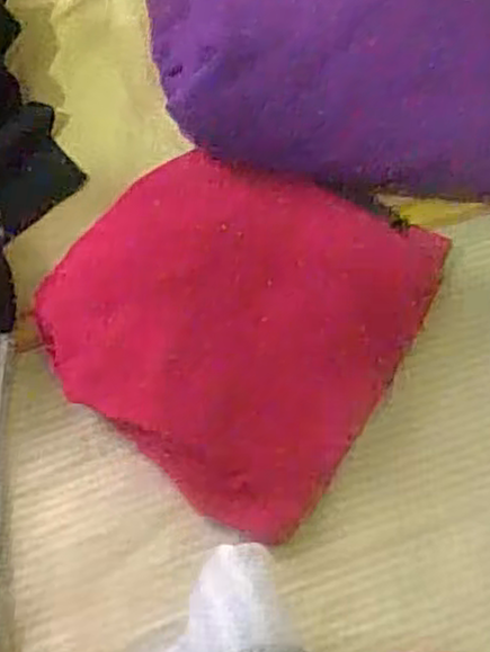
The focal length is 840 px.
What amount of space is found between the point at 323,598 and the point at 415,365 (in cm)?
13.9

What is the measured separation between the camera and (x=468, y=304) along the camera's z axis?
52.2 cm

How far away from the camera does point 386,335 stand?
463 mm

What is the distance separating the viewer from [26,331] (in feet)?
1.594

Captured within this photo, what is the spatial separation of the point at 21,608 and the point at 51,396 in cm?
10.5

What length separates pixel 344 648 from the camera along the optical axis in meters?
0.443

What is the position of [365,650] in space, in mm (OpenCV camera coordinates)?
(57, 153, 444)

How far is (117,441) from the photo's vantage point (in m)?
0.471

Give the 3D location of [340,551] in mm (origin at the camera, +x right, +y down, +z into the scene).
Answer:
(49, 113, 465)

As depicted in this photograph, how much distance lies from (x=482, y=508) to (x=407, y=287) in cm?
12.5

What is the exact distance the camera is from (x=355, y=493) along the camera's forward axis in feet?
1.569

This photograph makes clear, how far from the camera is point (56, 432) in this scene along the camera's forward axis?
1.545 ft

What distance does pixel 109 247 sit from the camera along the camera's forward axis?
1.562 ft

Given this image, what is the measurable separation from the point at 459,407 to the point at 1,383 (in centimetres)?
26.0

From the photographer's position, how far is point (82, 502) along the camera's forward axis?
1.516 feet

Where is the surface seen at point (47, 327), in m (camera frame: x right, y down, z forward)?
(-0.108, -0.001, 0.463)
